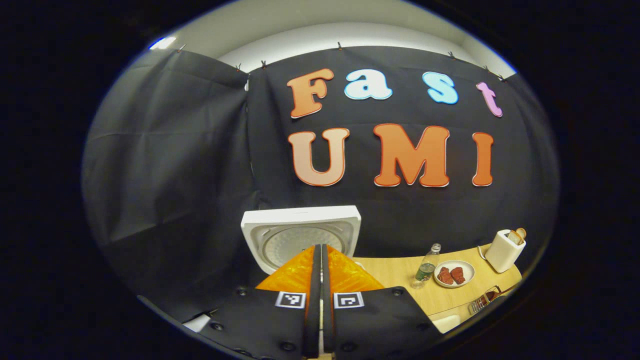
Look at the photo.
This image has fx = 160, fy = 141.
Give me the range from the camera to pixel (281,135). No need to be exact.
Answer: 90 cm
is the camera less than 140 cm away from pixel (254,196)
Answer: yes
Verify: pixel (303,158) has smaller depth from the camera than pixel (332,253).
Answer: no
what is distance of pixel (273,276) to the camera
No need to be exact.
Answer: 9 cm
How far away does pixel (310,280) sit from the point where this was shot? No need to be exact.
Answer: 9 cm
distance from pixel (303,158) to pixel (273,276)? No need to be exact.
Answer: 77 cm
